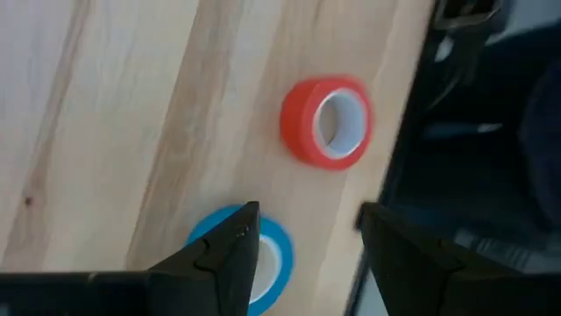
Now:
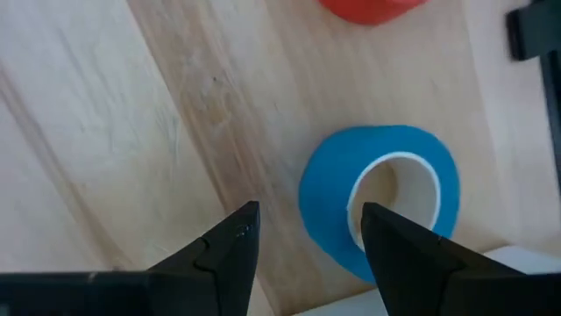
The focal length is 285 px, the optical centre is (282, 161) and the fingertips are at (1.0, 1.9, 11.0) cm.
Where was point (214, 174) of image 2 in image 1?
[154, 176]
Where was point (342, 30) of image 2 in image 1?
[282, 152]
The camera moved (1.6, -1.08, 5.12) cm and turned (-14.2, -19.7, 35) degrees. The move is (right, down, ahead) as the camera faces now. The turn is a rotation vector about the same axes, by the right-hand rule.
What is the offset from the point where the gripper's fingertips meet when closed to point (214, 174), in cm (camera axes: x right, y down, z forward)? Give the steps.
Match in image 1: (154, 176)
Lens distortion: small
Corrected for the turn = (154, 176) rotated by (14.2, 19.7, -35) degrees = (263, 147)
Shift in x = 263 - 214 = 49 px
Pixels from centre = 263 - 282 = -19 px
Depth = (focal length * move right - pixels from centre * move ahead) / shift = (285 * 1.6 - (-19) * 5.12) / 49 = (456 - (-97.28)) / 49 = 553.28 / 49 = 11.3 cm
Right of the camera = (x - centre x) * depth / focal length = (214 - 282) * 11.3 / 285 = -2.7 cm
Down from the camera = (y - centre y) * depth / focal length = (174 - 161) * 11.3 / 285 = 0.5 cm
Offset = (right, down, depth) - fingertips = (-2.7, 0.5, 11.3) - (1.0, 1.9, 11.0) = (-3.7, -1.4, 0.3) cm
Between the fingers? maybe
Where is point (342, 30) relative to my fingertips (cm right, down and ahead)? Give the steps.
Match in image 1: (282, 152)
Lens distortion: small, but there's too little parallax to triangulate reliably
Depth ≈ 11.9 cm
Right of the camera = (x - centre x) * depth / focal length = (342 - 282) * 11.9 / 285 = 2.5 cm
Down from the camera = (y - centre y) * depth / focal length = (30 - 161) * 11.9 / 285 = -5.5 cm
Offset = (right, down, depth) - fingertips = (2.5, -5.5, 11.9) - (1.0, 1.9, 11.0) = (1.5, -7.4, 0.9) cm
Between the fingers? no
